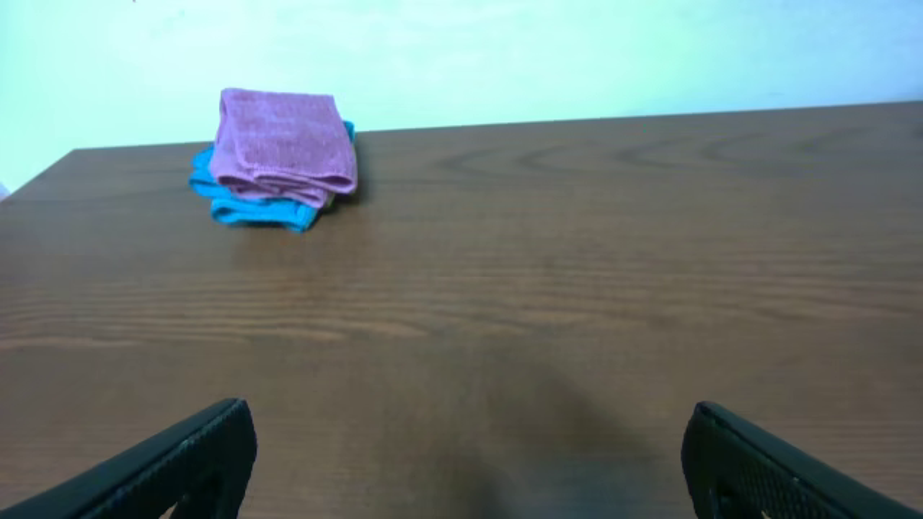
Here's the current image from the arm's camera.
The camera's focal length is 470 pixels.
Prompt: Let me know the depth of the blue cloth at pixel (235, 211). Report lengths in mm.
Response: 440 millimetres

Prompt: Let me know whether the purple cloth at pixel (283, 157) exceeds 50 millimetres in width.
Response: yes

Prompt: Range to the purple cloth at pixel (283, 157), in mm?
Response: 408 millimetres

